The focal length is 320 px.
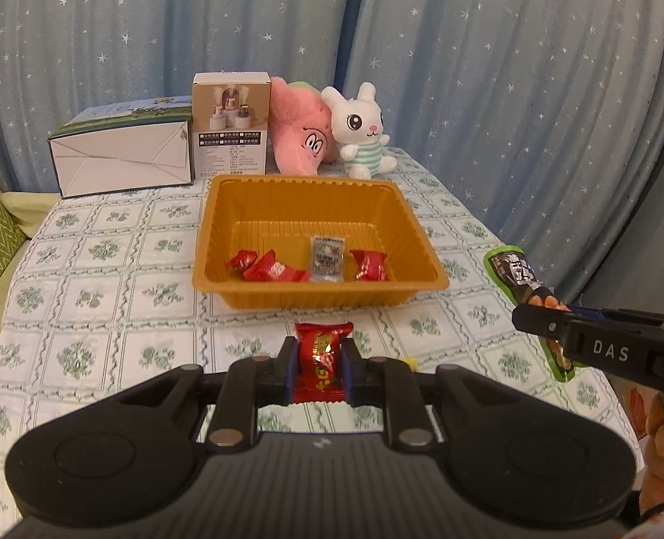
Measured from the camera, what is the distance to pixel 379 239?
1.555ft

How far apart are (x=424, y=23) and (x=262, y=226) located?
62.1 centimetres

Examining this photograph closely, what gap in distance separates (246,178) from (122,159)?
242 millimetres

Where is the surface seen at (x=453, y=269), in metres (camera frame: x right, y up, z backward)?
(0.181, 0.000, -0.460)

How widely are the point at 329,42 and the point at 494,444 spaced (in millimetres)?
760

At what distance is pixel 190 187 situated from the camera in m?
0.51

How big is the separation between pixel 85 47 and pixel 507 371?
115.9cm

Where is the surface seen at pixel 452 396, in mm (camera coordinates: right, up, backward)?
(33, -34, -78)

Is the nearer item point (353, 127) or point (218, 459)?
point (218, 459)

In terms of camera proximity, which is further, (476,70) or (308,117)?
(476,70)

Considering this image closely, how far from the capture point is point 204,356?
297 millimetres

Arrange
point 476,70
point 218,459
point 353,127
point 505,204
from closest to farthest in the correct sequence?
1. point 218,459
2. point 353,127
3. point 476,70
4. point 505,204

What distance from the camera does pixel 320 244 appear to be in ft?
1.35

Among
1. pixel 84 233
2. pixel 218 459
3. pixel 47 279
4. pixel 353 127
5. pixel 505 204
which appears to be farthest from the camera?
pixel 505 204

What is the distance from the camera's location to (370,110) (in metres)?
0.54

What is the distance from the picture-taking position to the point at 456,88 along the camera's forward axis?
72.7 centimetres

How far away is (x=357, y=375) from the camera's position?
0.10 meters

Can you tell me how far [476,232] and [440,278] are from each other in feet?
0.83

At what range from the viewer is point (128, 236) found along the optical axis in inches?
15.59

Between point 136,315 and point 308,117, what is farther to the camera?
point 308,117

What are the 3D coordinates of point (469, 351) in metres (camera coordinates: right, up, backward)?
(0.164, -0.098, -0.352)

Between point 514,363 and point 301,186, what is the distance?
37.1cm

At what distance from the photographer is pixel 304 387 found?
0.432 ft
